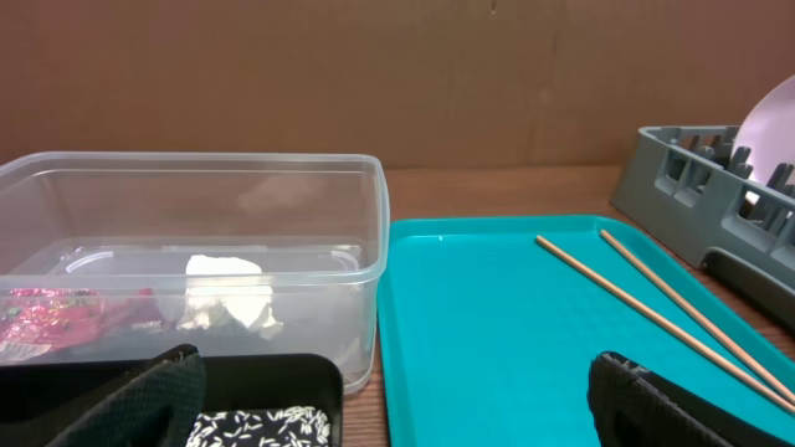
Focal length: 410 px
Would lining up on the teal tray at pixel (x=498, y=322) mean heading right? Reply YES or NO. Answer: YES
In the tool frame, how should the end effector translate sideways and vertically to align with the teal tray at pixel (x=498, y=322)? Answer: Right: 8.5 centimetres, down: 15.2 centimetres
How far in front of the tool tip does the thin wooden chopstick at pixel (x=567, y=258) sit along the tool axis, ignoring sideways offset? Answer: About 28.5 centimetres
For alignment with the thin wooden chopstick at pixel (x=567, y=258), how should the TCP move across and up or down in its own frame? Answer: Right: 17.3 centimetres, down: 14.1 centimetres
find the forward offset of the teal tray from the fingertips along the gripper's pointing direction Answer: About 20.0 centimetres
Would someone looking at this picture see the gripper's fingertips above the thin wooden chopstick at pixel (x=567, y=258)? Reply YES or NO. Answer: NO
